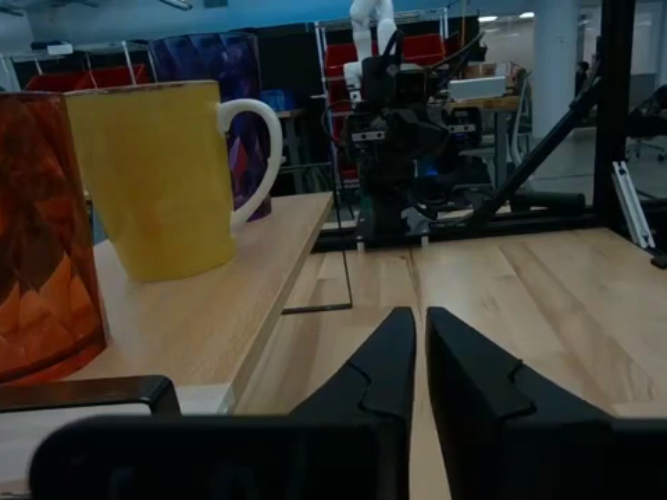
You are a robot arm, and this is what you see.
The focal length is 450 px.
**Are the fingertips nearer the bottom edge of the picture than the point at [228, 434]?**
no

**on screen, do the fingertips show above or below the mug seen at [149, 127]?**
below

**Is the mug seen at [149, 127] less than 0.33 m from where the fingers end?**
yes

